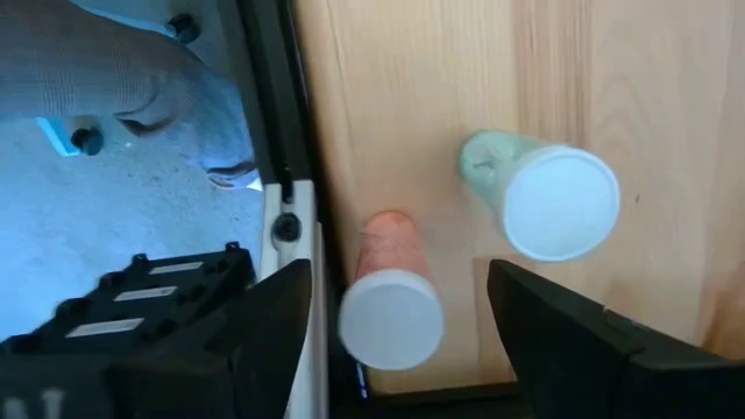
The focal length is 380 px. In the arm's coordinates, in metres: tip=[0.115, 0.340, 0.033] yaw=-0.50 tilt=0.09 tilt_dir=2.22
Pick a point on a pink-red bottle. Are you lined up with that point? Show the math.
Pink-red bottle: at (390, 290)
Where the gripper would land: (406, 268)
Gap right in the picture ≈ -0.004 m
Gap up in the picture ≈ 0.000 m
Picture right, in the arm's axes = (cos(yaw), sin(yaw)) = (cos(-0.50), sin(-0.50)) = (0.878, -0.479)
Picture up, in the arm's axes = (-sin(yaw), cos(yaw)) = (0.479, 0.878)
Move = gap right × picture right + gap up × picture up = -0.004 × (0.878, -0.479) + 0.000 × (0.479, 0.878) = (-0.004, 0.002) m
New position = tip + move = (0.115, 0.340) + (-0.004, 0.002) = (0.111, 0.342) m
Length of the move = √((-0.004)² + 0.002²) = 0.004 m
Lined up (within 0.02 m)? 0.004 < 0.02, so yes
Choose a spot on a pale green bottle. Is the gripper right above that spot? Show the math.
Pale green bottle: at (541, 191)
Where the gripper would land: (406, 268)
Gap right in the picture ≈ 0.028 m
Gap up in the picture ≈ 0.030 m
Picture right, in the arm's axes = (cos(yaw), sin(yaw)) = (cos(-0.50), sin(-0.50)) = (0.878, -0.479)
Picture up, in the arm's axes = (-sin(yaw), cos(yaw)) = (0.479, 0.878)
Move = gap right × picture right + gap up × picture up = 0.028 × (0.878, -0.479) + 0.030 × (0.479, 0.878) = (0.039, 0.013) m
New position = tip + move = (0.115, 0.340) + (0.039, 0.013) = (0.154, 0.353) m
Length of the move = √(0.039² + 0.013²) = 0.041 m
Lined up (within 0.02 m)? 0.041 ≥ 0.02, so no
